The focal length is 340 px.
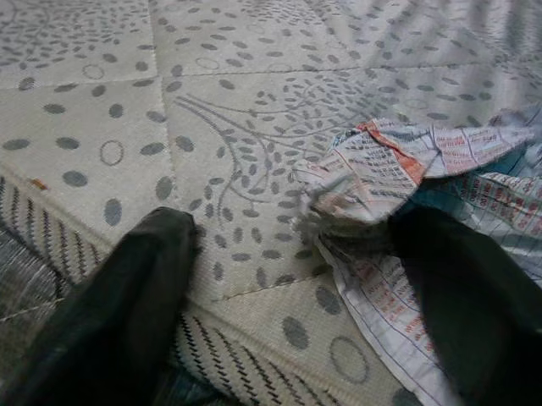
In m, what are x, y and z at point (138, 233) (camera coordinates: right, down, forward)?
(-0.029, 0.007, 0.074)

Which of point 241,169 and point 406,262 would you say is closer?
point 406,262

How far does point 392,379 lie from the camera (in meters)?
0.08

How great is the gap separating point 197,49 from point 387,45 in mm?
97

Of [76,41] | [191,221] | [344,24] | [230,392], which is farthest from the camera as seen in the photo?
[344,24]

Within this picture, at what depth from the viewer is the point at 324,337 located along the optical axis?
0.284 feet

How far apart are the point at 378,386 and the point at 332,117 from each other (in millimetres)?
97

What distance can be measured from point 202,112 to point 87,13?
0.09 meters

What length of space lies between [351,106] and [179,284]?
104 mm

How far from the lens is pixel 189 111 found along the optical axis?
130 mm

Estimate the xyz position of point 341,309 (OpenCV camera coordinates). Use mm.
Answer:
(18, 28, 90)

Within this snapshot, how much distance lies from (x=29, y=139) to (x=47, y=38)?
64mm

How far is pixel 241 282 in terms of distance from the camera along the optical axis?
9.3 centimetres

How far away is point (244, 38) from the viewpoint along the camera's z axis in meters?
0.16

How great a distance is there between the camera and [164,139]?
0.391 ft

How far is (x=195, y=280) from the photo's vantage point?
0.304 feet

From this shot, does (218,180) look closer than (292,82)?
Yes

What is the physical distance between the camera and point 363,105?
0.482 ft

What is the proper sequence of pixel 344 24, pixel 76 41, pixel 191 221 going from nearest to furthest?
pixel 191 221 → pixel 76 41 → pixel 344 24

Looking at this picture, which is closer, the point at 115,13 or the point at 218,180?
the point at 218,180

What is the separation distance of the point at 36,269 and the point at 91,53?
9.8cm

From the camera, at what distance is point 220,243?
10.0 centimetres

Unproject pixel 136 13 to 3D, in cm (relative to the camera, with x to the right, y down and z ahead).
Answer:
(-6.5, -9.1, 16.5)
